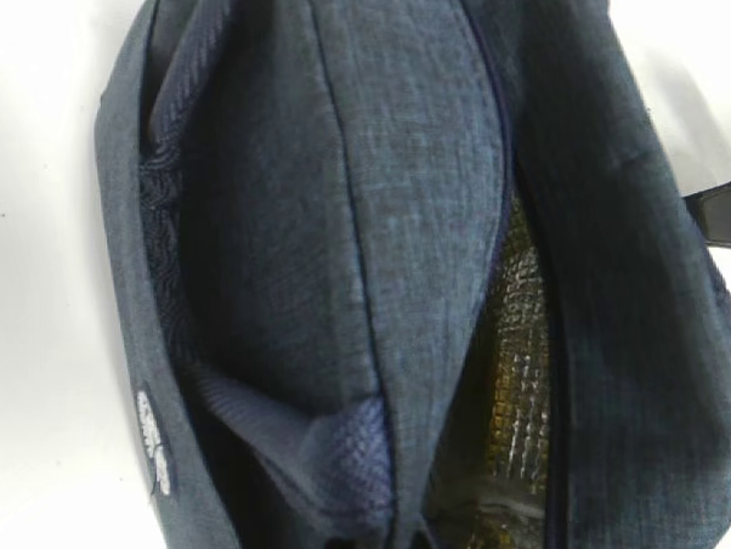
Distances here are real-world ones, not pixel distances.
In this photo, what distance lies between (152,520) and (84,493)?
32 millimetres

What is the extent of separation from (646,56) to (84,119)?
404 mm

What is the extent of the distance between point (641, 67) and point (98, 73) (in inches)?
15.12

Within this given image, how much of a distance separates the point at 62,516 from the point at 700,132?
487 mm

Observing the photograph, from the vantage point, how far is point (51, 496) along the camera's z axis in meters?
0.27

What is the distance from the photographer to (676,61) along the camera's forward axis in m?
0.47

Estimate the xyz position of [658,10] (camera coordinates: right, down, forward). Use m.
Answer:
(0.236, -0.213, 0.481)

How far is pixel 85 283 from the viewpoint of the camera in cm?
29.2

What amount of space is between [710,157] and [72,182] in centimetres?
44.3

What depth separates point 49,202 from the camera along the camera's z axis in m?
0.29

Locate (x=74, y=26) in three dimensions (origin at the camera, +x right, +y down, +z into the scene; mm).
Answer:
(-156, -133, 319)

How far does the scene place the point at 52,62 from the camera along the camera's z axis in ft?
1.02

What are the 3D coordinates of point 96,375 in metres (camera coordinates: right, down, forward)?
(-0.126, 0.048, 0.284)

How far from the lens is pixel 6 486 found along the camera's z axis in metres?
0.26

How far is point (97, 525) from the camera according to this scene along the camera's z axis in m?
0.27

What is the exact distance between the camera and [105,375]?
28.5 cm

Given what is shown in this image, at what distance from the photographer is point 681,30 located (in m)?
0.48

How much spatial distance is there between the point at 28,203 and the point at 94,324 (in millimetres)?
68
